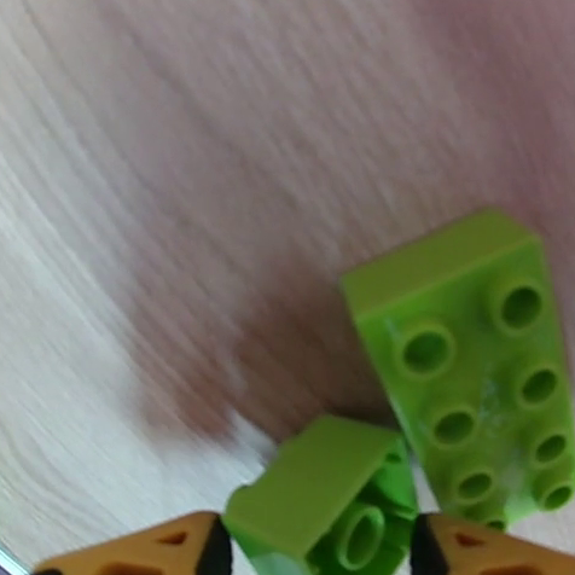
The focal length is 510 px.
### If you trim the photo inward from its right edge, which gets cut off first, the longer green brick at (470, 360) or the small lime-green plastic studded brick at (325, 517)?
the longer green brick

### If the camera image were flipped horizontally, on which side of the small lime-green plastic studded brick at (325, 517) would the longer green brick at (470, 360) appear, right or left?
left

